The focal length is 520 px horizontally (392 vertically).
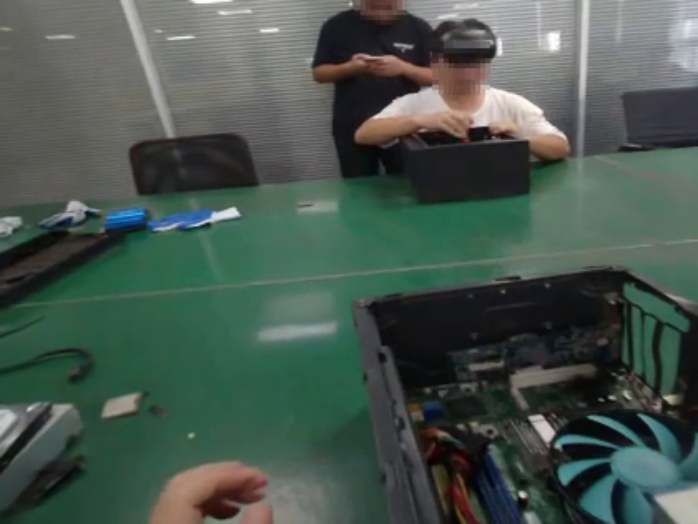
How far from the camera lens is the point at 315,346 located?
2.304ft

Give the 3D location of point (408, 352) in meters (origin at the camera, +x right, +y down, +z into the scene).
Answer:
(0.061, 0.118, 0.530)

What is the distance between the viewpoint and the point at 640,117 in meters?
2.260

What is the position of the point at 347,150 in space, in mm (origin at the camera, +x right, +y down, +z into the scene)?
(-7, -674, 2298)

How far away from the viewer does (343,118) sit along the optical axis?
2226 mm

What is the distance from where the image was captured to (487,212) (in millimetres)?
1225

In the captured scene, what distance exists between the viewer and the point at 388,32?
194.9 cm

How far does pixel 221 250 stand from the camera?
1.155 metres

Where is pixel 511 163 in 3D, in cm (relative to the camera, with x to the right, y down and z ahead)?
(40.8, -32.8, 124.1)

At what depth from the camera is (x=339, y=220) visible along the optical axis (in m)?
1.258

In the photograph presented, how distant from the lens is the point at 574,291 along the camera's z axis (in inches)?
20.11

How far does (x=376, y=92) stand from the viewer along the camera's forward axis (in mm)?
2161
